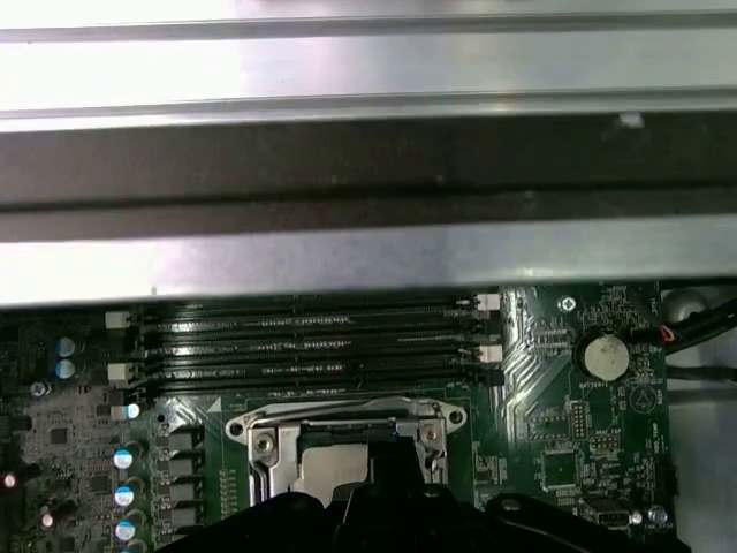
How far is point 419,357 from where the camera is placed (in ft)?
0.64

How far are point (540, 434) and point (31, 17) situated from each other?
0.31m

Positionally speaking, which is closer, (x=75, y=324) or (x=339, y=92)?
(x=75, y=324)

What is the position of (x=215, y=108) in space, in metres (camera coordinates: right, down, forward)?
(-0.073, -0.084, 0.221)

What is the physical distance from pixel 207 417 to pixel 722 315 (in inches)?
9.41

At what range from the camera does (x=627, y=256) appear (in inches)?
5.58

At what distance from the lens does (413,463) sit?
129 mm

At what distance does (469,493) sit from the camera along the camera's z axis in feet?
0.65

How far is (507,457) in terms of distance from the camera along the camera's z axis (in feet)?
0.65

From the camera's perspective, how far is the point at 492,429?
19.8 centimetres

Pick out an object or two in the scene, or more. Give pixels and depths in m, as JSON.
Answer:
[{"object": "cover", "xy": [344, 424], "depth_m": 0.192}, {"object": "round coin battery", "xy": [601, 357], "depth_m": 0.195}]

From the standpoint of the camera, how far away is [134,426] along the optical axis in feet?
0.63

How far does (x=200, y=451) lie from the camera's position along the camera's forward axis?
0.19 meters

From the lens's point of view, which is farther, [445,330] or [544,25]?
[544,25]

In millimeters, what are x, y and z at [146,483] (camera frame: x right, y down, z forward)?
(-93, 85, 192)

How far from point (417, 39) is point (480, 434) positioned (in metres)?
0.19

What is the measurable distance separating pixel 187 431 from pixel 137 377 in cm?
3.0
